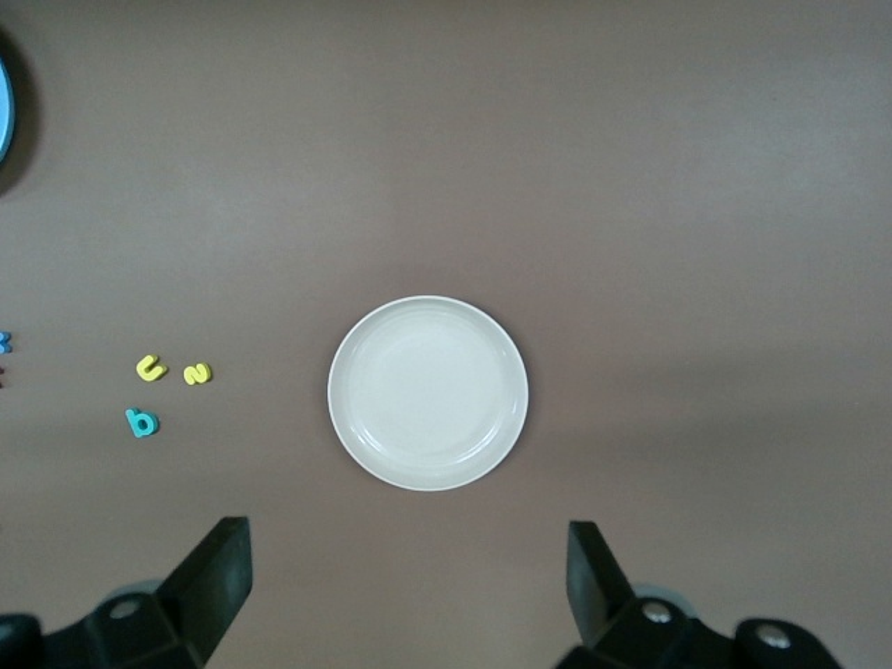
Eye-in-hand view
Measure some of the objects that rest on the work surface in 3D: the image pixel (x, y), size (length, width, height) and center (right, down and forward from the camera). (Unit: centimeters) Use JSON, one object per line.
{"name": "white plate", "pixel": [425, 392], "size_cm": [19.4, 19.3, 1.9], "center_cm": [-1.8, 6.0, 54.8]}

